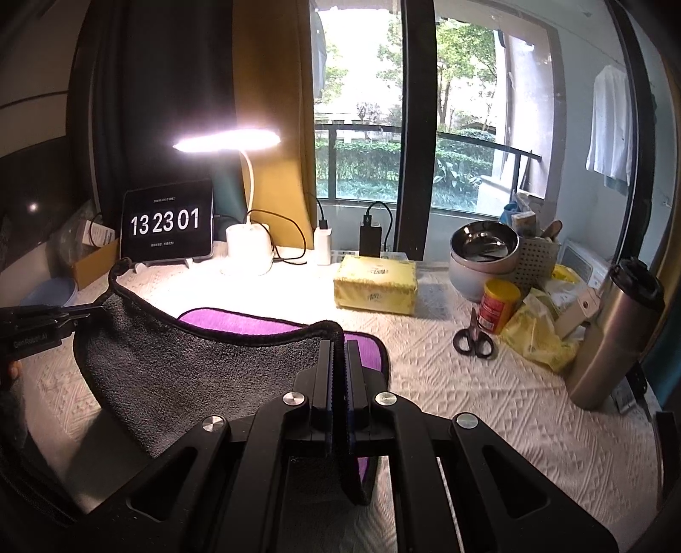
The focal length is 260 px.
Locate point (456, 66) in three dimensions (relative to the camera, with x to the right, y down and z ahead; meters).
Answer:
(1.003, -1.785, 1.509)

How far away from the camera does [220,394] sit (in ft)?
0.467

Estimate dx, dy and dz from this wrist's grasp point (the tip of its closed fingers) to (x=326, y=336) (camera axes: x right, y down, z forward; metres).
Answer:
(-0.008, 0.001, 0.034)

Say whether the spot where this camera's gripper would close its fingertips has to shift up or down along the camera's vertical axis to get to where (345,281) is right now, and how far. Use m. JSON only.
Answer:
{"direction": "up", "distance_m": 0.032}

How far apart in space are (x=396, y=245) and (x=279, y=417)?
582 mm

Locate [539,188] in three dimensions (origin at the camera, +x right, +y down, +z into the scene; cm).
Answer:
(166.0, -73.5, 159.7)

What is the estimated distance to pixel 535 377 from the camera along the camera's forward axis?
241 millimetres

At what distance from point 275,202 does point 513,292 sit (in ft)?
1.443

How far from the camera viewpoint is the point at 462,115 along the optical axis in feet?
5.745

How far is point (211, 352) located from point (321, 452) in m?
0.129

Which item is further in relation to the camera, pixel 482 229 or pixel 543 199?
pixel 543 199

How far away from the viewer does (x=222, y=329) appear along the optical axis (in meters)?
0.331

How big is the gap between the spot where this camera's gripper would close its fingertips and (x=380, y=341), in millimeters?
204

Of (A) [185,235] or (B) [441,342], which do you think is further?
(A) [185,235]

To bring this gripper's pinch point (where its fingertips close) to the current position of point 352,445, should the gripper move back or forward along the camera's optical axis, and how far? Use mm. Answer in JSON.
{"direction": "back", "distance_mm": 65}

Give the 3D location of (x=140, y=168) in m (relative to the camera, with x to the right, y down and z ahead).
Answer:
(-0.507, -0.282, 0.489)

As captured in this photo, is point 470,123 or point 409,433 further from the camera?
point 470,123

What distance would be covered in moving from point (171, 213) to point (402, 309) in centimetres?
52.1

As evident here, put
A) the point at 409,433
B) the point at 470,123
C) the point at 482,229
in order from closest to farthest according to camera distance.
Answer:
the point at 409,433, the point at 482,229, the point at 470,123

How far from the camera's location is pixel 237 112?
39.6 centimetres

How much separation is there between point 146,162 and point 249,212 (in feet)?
1.126

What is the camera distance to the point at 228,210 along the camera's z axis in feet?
1.746

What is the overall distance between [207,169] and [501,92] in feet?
8.417

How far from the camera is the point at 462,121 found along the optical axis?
5.836ft

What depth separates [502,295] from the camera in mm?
306

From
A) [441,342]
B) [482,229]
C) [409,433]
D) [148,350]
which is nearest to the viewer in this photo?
[409,433]

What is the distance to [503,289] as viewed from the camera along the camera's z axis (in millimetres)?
317
